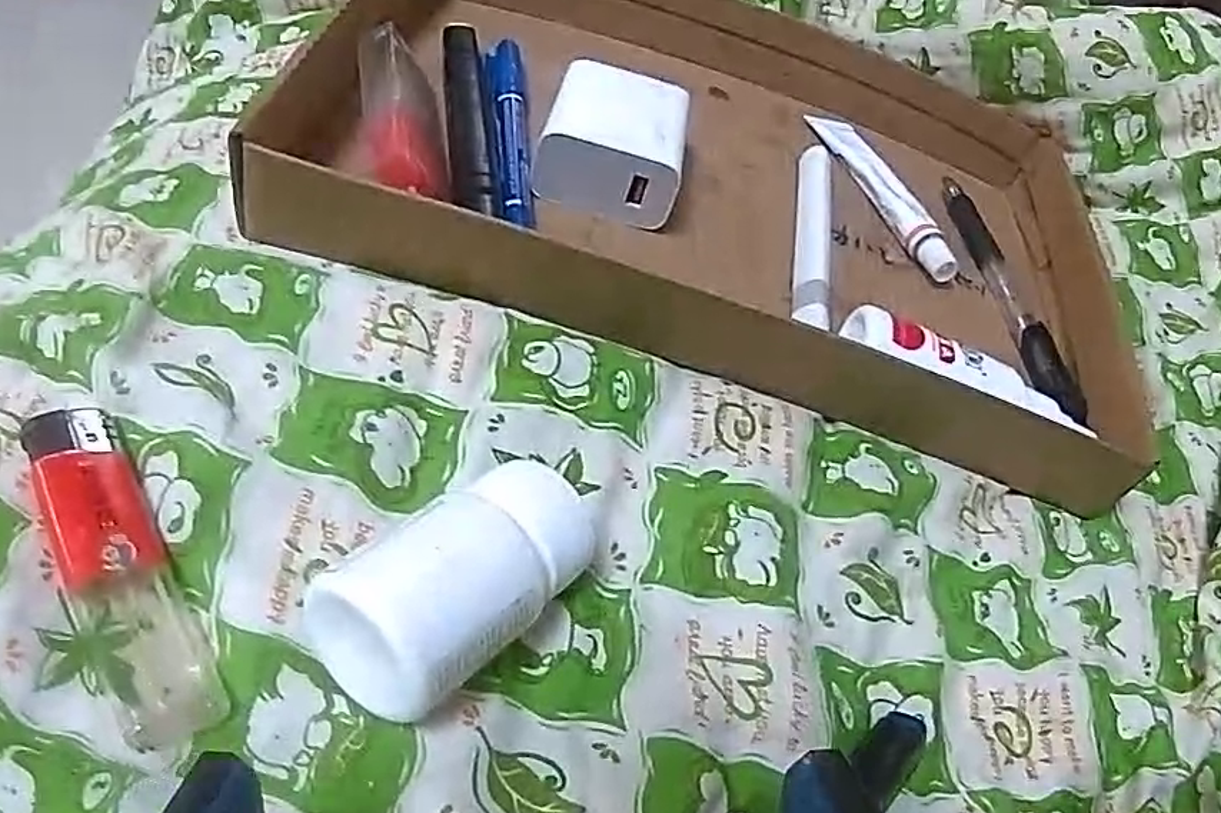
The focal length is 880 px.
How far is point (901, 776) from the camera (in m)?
0.193
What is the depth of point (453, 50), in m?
0.295
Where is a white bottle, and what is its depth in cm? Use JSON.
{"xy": [456, 583], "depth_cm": 16.3}
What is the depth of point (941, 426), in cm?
24.2
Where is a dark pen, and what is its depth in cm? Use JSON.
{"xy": [1044, 365], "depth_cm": 27.9}
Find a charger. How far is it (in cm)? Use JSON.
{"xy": [606, 157], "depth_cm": 25.5}
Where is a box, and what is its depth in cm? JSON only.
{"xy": [694, 293], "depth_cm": 22.1}
